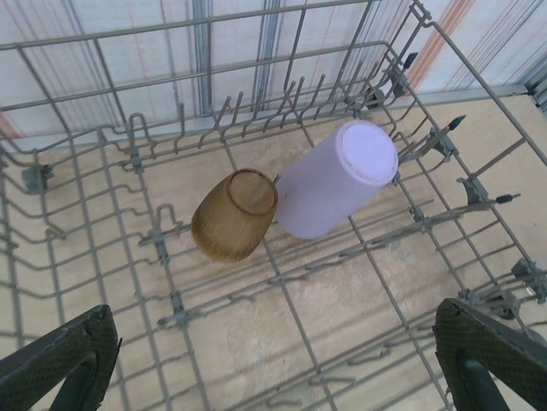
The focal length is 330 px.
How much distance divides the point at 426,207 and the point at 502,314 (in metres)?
0.157

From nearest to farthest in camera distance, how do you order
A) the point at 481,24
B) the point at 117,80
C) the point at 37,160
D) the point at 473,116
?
the point at 37,160 → the point at 117,80 → the point at 481,24 → the point at 473,116

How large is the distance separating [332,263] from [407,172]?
0.646 ft

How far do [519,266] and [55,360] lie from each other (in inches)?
17.20

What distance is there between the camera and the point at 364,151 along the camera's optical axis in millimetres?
272

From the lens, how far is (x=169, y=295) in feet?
1.105

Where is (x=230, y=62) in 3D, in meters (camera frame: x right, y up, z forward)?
(-0.052, 0.182, 0.432)

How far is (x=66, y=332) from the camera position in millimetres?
76

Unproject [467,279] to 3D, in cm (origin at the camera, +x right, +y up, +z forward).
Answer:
(25.5, -9.8, 42.6)

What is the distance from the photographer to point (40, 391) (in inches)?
2.65

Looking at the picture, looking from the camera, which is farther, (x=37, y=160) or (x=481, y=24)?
(x=481, y=24)

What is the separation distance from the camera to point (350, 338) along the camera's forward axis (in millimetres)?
374

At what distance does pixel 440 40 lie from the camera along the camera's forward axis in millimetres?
497

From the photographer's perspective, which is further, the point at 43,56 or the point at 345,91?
the point at 345,91

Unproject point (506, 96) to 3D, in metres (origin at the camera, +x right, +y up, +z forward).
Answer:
(0.450, 0.203, 0.627)

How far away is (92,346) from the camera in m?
0.085

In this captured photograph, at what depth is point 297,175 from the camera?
0.320 metres

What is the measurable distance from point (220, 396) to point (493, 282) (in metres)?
0.336

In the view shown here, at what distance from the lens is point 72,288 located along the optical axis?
13.42 inches

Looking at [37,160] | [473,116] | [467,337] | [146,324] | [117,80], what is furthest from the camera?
[473,116]

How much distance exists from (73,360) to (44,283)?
34.3 cm

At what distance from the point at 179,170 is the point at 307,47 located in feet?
0.771
